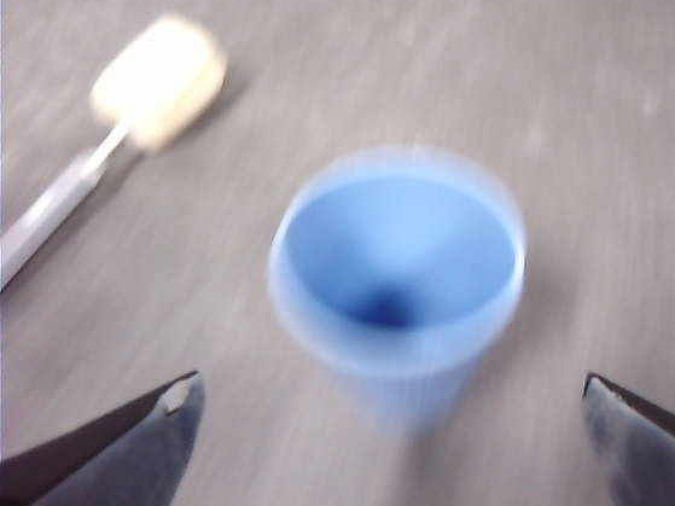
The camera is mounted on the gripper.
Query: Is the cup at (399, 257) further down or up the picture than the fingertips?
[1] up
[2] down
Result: 1
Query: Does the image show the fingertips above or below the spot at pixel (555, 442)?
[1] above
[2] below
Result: 1
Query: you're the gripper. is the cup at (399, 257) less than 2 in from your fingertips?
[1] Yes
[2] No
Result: 2
